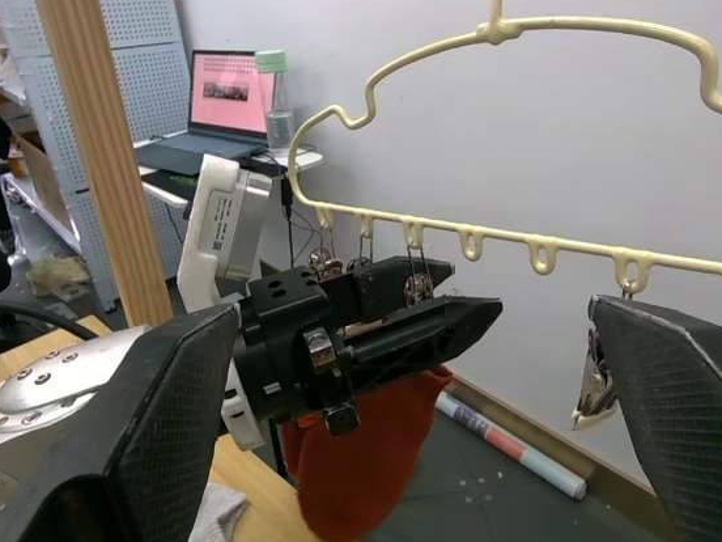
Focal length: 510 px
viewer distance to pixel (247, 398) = 21.4 cm
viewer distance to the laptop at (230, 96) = 136.6 cm
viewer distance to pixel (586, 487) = 111.8 cm
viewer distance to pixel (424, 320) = 22.7 cm
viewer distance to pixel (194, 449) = 8.2 cm
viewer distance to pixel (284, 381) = 21.4 cm
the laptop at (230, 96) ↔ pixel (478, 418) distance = 104.2 cm
